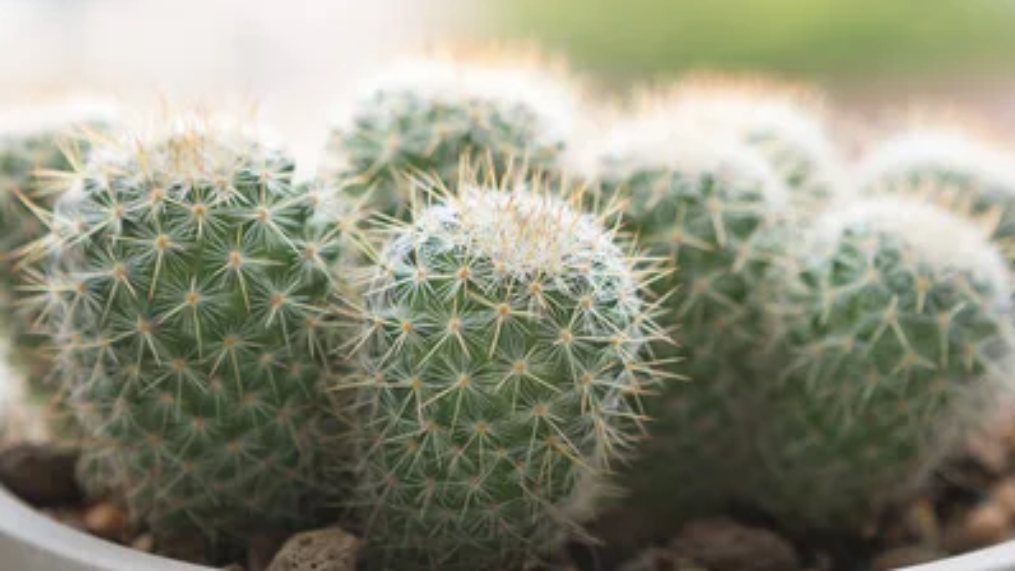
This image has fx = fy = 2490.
[INFO] the cactus at (195,332) grasp width: 2.8 cm
[INFO] the cactus at (195,332) real-world length: 4.4 cm
[INFO] the small pebble at (738,551) depth estimate: 28.0 cm
[INFO] the cactus at (195,332) to the cactus cluster at (508,312) dist: 3.5 cm
